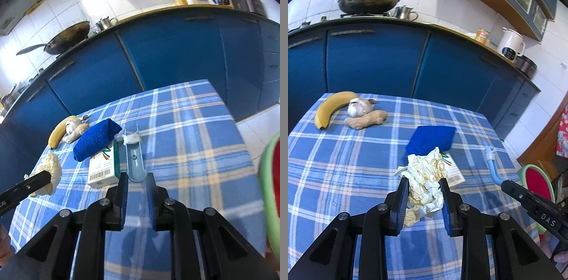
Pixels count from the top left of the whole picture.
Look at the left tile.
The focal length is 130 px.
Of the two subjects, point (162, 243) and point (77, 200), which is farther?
point (77, 200)

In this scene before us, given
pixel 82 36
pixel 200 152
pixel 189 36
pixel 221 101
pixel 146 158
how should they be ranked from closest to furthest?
pixel 200 152, pixel 146 158, pixel 221 101, pixel 189 36, pixel 82 36

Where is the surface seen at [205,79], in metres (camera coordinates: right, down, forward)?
(0.182, -0.166, 0.305)

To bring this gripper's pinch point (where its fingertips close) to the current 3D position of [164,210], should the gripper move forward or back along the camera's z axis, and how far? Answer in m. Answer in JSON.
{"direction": "back", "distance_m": 0.054}

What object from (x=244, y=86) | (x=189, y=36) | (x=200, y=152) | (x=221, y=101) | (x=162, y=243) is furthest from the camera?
(x=244, y=86)

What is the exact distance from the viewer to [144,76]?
0.533 metres

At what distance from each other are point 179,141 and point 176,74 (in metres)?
0.466

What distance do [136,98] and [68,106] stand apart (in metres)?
0.408

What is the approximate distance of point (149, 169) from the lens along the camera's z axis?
18.3cm

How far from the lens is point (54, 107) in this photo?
0.557 meters

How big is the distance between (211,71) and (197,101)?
1.488 ft

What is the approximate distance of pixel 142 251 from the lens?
0.353ft

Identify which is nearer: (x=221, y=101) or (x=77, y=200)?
(x=77, y=200)

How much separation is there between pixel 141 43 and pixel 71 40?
0.419 m

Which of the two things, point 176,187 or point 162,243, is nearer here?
point 162,243

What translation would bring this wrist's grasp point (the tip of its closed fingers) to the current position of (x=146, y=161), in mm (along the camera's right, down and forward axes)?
(11, -7, 67)

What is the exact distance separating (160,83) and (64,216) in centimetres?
60.3

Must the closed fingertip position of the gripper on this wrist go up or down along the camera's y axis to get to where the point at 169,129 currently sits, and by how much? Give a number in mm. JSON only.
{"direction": "up", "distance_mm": 57}

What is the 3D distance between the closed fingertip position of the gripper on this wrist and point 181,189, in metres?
0.058

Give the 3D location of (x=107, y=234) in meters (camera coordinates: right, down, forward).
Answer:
(-0.040, 0.120, 0.134)

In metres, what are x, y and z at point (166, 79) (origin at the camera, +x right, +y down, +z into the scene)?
(0.122, -0.276, 0.552)

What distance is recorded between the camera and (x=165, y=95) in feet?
1.015

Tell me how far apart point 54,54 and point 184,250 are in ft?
3.073

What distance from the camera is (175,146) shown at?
19.4 cm

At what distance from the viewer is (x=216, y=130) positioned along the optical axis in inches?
7.14

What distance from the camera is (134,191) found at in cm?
16.7

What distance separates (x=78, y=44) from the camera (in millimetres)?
389
